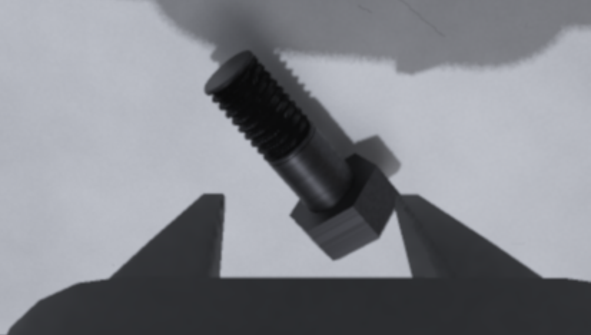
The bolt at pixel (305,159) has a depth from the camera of 195 millimeters.
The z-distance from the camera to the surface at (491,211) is 222 millimeters.
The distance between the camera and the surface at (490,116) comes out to 206 millimeters.
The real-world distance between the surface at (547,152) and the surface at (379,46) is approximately 54 millimeters.
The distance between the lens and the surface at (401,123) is 209 millimeters.
